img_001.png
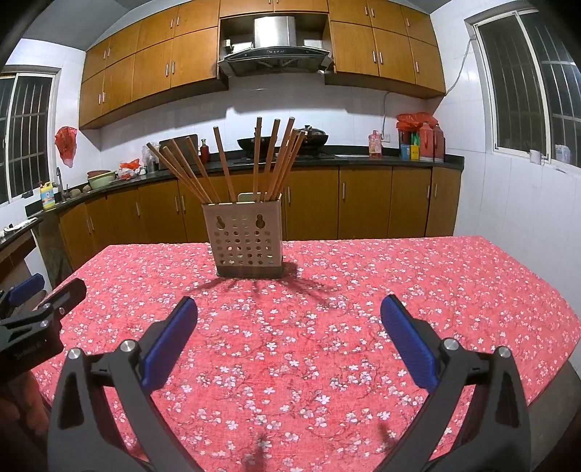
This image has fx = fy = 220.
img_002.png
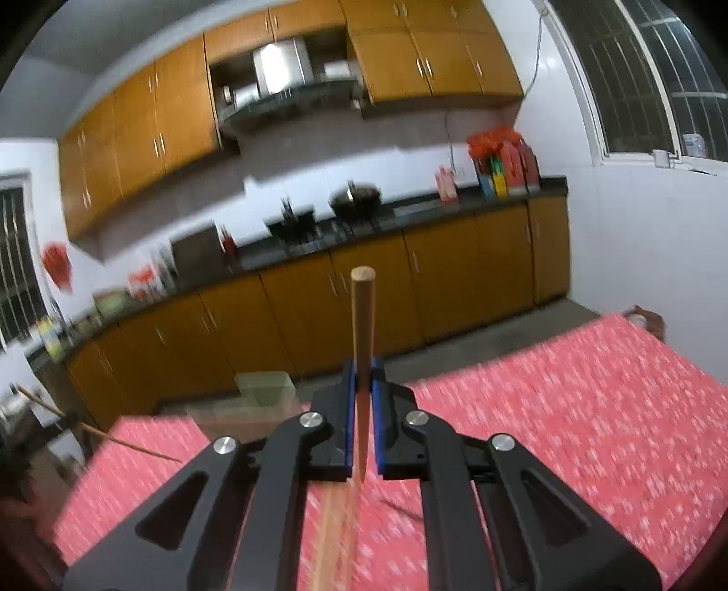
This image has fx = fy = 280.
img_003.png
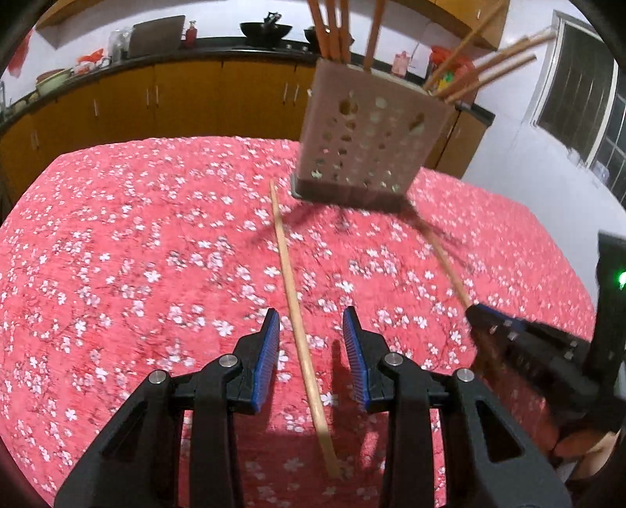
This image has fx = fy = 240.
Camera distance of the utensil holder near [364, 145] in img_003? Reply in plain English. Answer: The utensil holder near [364, 145] in img_003 lies at roughly 0.21 m from the camera.
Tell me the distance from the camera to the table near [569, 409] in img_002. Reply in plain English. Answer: The table near [569, 409] in img_002 sits 0.29 m from the camera.
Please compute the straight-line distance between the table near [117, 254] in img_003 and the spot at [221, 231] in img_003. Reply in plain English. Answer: The table near [117, 254] in img_003 and the spot at [221, 231] in img_003 are 0.09 m apart.
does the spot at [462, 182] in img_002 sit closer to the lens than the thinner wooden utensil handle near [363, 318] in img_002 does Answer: no
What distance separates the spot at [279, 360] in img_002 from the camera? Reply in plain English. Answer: The range from the camera to the spot at [279, 360] in img_002 is 1.51 m.
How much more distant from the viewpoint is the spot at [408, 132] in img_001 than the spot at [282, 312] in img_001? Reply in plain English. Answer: The spot at [408, 132] in img_001 sits deeper in the scene than the spot at [282, 312] in img_001, by 1.43 m.
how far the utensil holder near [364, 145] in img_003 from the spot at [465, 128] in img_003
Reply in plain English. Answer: Going straight from the utensil holder near [364, 145] in img_003 to the spot at [465, 128] in img_003 covers 1.80 m.
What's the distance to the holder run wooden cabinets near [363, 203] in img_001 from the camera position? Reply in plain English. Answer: The image puts the holder run wooden cabinets near [363, 203] in img_001 at a depth of 1.54 m.
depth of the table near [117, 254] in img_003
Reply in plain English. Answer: The camera is separated from the table near [117, 254] in img_003 by 0.15 m.
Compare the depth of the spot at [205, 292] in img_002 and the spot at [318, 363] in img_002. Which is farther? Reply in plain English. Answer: Between the spot at [205, 292] in img_002 and the spot at [318, 363] in img_002, the one lying at greater depth is the spot at [318, 363] in img_002.
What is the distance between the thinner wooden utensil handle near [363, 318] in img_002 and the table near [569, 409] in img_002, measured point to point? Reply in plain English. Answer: The thinner wooden utensil handle near [363, 318] in img_002 and the table near [569, 409] in img_002 sit about 0.39 m from each other.
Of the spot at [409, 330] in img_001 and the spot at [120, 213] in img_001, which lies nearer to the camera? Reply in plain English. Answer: Of the spot at [409, 330] in img_001 and the spot at [120, 213] in img_001, the shallower in depth is the spot at [409, 330] in img_001.
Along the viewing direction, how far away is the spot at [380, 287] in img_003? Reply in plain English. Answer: The spot at [380, 287] in img_003 has a depth from the camera of 0.19 m.
